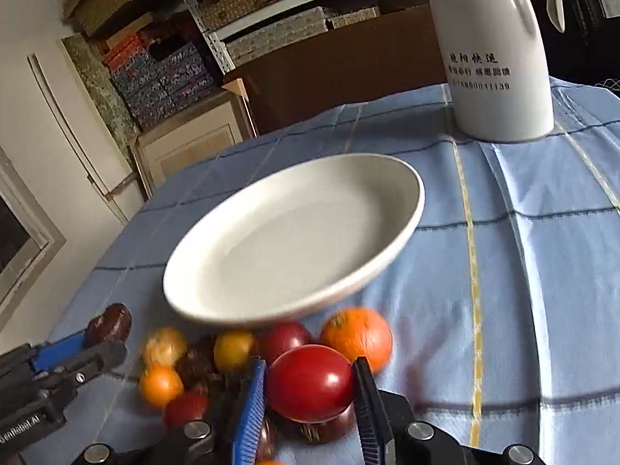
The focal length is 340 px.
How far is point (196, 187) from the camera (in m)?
0.609
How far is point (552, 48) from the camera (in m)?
0.659
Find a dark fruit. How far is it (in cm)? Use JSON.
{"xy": [112, 321], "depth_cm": 19.0}
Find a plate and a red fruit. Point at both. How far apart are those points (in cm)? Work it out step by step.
Plate: at (219, 258), depth ≈ 35.9 cm
Red fruit: at (310, 382), depth ≈ 10.9 cm
Gap across the image ≈ 11.4 cm
Depth gap = 35.9 − 10.9 = 25.0 cm
Total distance = √(gap across the image² + depth gap²) = √(11.4² + 25.0²) = 27.5 cm
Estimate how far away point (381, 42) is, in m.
0.911
